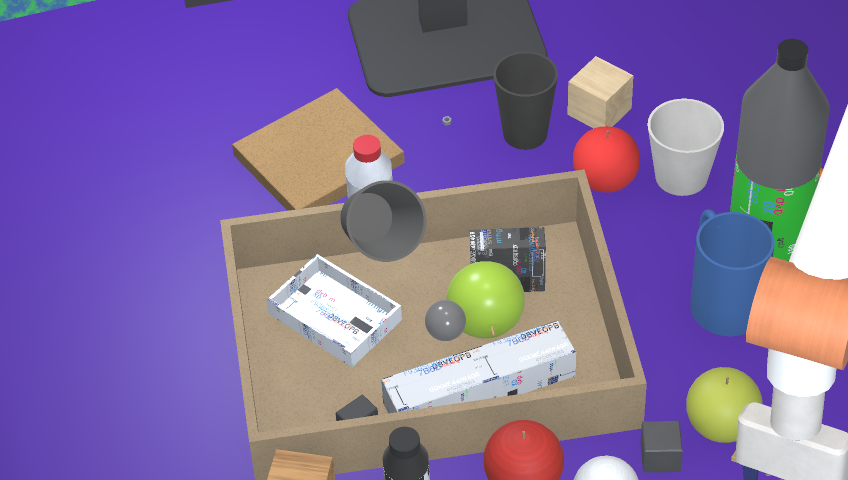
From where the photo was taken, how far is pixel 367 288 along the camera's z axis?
2.300m

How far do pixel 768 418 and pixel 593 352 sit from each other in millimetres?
347

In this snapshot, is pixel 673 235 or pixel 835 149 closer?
pixel 835 149

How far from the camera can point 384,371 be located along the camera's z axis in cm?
225.5

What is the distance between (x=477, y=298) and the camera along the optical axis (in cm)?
222.2

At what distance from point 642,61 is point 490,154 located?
0.237 meters

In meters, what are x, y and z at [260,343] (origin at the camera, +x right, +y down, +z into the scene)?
(-0.174, 0.110, 2.286)

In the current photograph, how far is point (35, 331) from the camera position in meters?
2.310

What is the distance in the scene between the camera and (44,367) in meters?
2.277

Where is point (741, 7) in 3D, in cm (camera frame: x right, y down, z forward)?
(38.8, -28.4, 261.6)

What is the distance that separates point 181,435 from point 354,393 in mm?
184

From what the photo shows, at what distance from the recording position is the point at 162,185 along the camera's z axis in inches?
96.39

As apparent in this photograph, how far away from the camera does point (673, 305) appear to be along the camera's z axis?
7.566 feet

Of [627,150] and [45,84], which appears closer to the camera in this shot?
[627,150]

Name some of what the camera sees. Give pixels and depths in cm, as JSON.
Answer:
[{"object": "cube", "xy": [661, 446], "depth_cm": 213.6}, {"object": "cup", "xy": [525, 97], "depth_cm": 238.9}]

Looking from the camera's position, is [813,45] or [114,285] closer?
[114,285]

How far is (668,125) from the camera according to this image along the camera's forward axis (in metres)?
2.413

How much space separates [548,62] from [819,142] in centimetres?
37.7
